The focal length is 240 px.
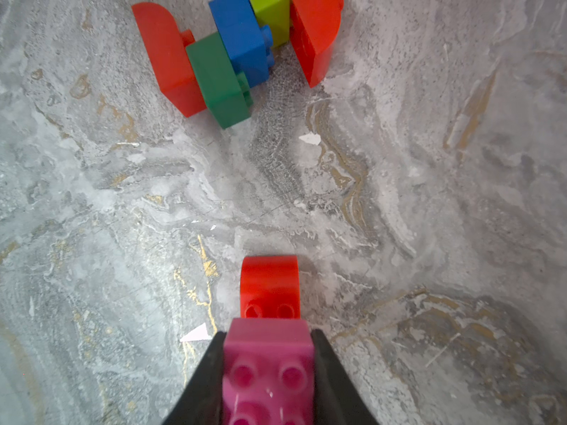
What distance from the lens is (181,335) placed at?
5.69 inches

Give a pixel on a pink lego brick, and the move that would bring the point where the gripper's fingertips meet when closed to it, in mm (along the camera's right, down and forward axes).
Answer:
(267, 357), offset (0, -6, -20)

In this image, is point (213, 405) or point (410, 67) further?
point (410, 67)

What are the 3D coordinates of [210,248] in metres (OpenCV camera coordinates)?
(-0.046, 0.021, 0.146)

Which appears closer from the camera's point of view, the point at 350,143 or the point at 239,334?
the point at 239,334

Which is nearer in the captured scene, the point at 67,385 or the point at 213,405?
the point at 213,405

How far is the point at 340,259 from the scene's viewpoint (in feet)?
0.473

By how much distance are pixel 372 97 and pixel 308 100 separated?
3.9cm

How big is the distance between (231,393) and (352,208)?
106 mm

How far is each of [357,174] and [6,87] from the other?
0.242 metres

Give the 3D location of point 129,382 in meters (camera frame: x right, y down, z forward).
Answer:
(-0.096, 0.099, 0.144)

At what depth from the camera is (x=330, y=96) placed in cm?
14.7

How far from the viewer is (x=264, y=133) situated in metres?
0.147

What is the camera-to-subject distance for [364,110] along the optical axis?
0.481 ft

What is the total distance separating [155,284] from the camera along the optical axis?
0.146 m

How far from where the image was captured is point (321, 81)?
0.485 ft

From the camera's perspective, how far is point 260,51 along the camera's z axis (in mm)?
121

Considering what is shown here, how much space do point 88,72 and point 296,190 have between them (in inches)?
6.18
